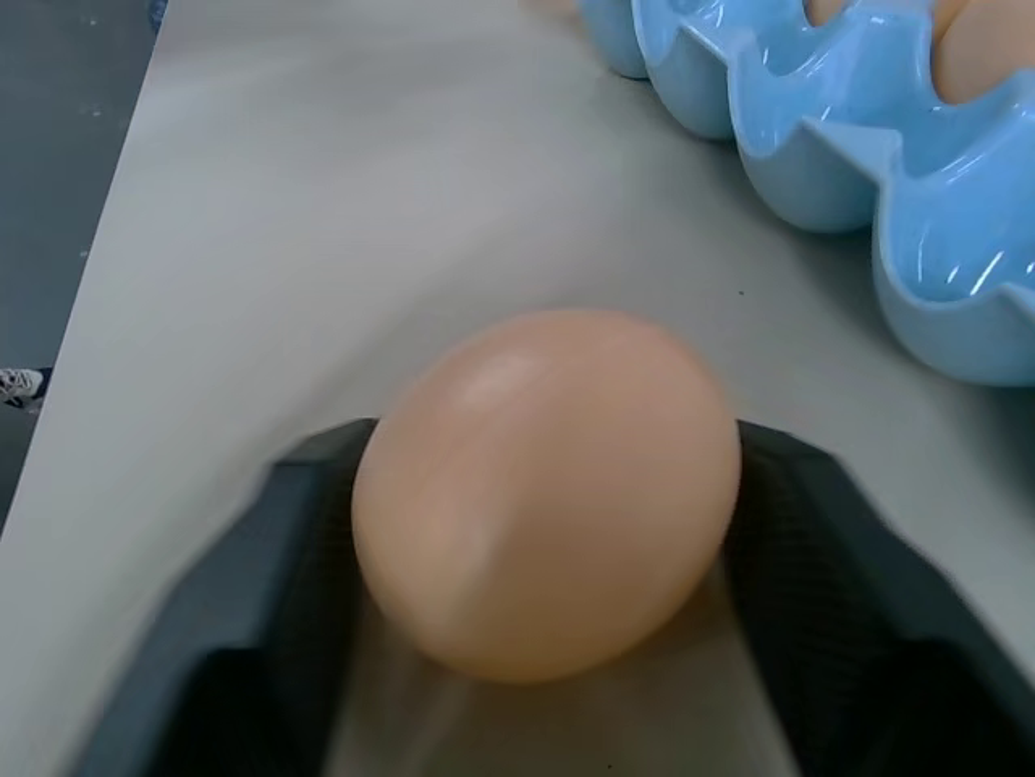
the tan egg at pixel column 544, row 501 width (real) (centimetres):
5
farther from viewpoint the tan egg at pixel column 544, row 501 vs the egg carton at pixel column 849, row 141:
egg carton
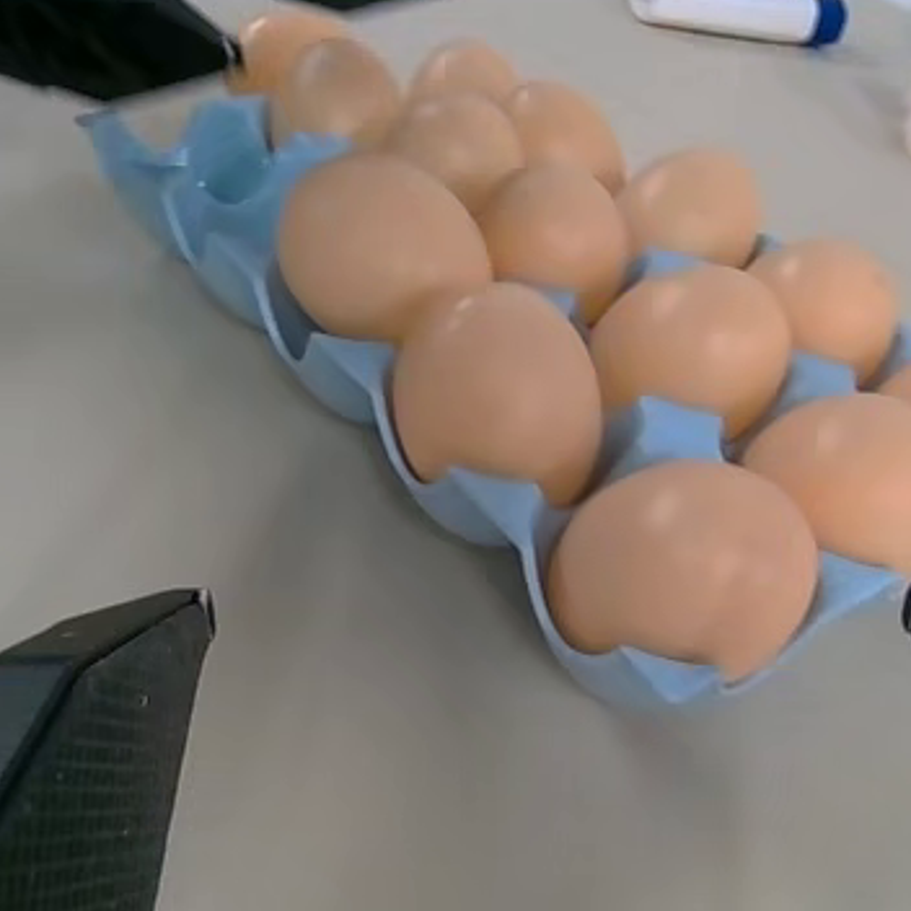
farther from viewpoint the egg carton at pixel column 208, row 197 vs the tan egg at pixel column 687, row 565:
egg carton
